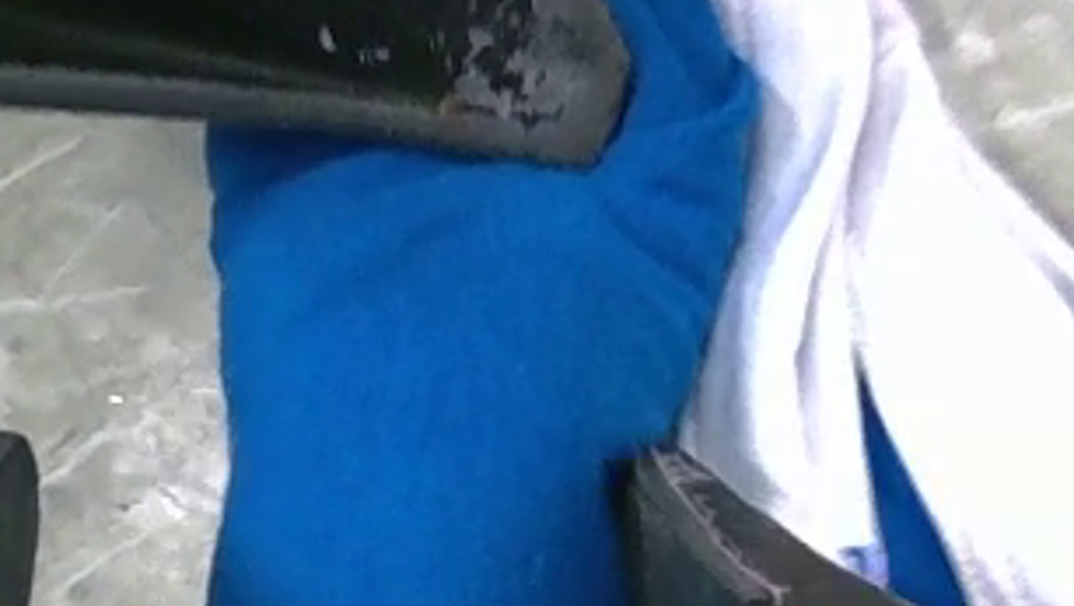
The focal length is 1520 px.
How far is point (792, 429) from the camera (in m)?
0.151
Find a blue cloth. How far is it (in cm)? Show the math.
Location: (463, 299)
Edge pixels: (225, 375), (679, 402)
Apparent size = sqrt((679 - 225)^2 + (402 - 375)^2) = 455 px
Real size: about 4.3 cm
Depth = focal length * real size / apparent size = 1520 * 4.3 / 455 = 14.4 cm
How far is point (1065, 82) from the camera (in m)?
0.163
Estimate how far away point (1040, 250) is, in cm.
15.6
